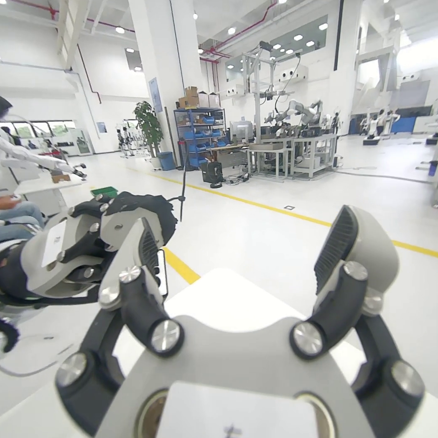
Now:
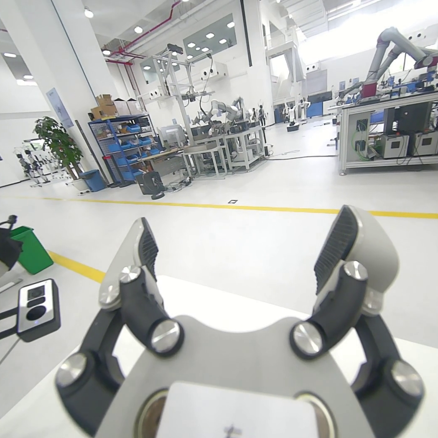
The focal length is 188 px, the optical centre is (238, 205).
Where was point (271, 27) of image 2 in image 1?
[370, 29]
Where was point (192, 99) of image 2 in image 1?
[269, 97]
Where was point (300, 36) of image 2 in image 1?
[403, 40]
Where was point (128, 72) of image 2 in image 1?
[213, 69]
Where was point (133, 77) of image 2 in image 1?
[216, 74]
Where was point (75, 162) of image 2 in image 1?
[156, 142]
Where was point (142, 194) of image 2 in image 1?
[202, 181]
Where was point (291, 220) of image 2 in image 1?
hidden
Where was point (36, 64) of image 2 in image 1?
[148, 58]
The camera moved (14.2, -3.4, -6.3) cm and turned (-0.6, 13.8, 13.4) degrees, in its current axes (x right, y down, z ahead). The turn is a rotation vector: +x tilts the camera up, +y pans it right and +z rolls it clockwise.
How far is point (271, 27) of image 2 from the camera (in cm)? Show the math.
Same point in image 1: (370, 29)
Lens distortion: small
Corrected for the turn = (370, 29) rotated by (0.6, -13.8, -13.4) degrees = (274, 25)
Shift in x = 274 − 271 = 3 px, too small to triangulate
Depth by eye ≈ 593.4 cm
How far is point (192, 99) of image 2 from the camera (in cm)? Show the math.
Same point in image 1: (269, 97)
Lens distortion: small
Corrected for the turn = (269, 97) rotated by (0.6, -13.8, -13.4) degrees = (197, 95)
Shift in x = 197 − 192 = 5 px, too small to triangulate
Depth by eye ≈ 433.9 cm
